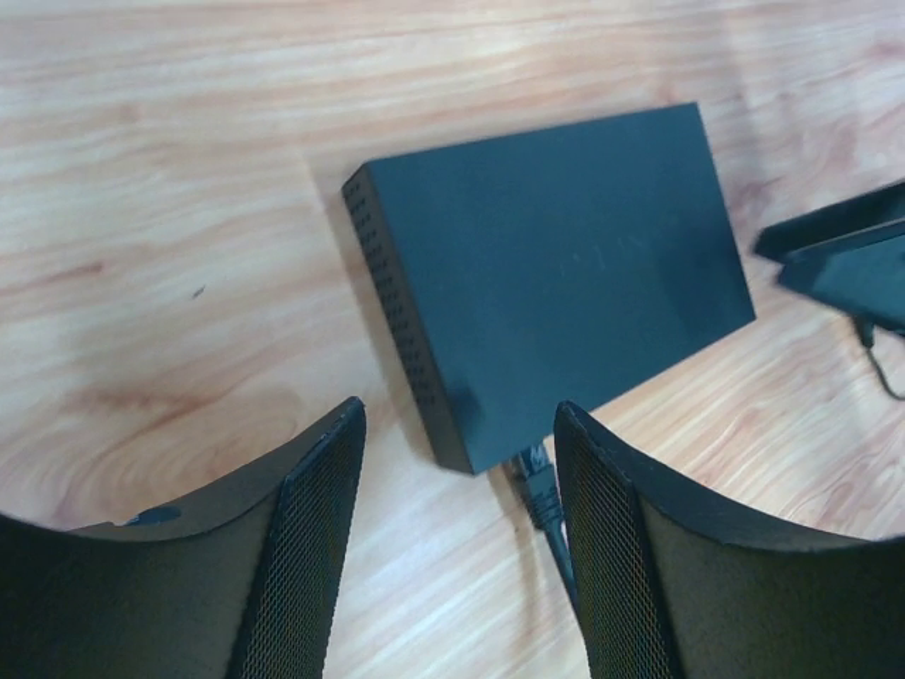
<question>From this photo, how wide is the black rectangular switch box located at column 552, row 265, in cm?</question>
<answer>About 9.7 cm.</answer>
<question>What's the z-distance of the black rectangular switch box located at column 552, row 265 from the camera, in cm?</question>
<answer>18.8 cm from the camera.</answer>
